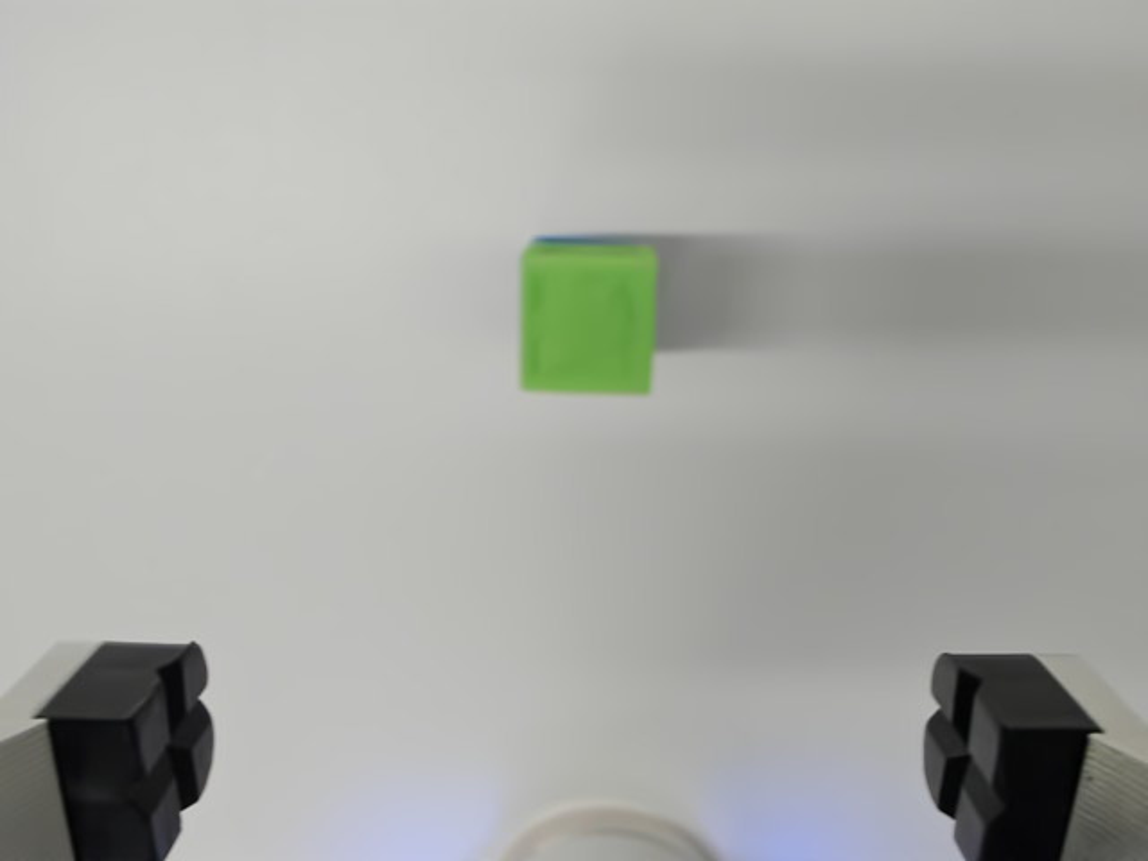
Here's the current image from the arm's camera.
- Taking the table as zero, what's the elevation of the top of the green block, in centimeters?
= 10.5
